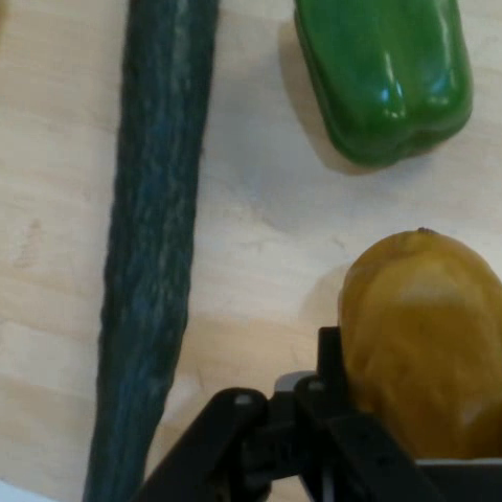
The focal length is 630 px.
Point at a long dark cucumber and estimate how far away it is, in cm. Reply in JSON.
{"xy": [153, 263], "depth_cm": 27.4}
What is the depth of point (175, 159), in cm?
28.1
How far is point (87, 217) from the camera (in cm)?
31.0
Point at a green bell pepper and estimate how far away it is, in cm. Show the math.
Pixel: (386, 74)
Edge pixels: (312, 83), (472, 83)
Size in pixels = 472 - 312 = 160 px
Physical size ≈ 6.7 cm
Depth = focal length × physical size / size in pixels = 630 × 6.7 / 160 = 26.4 cm
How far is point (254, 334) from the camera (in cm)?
29.5
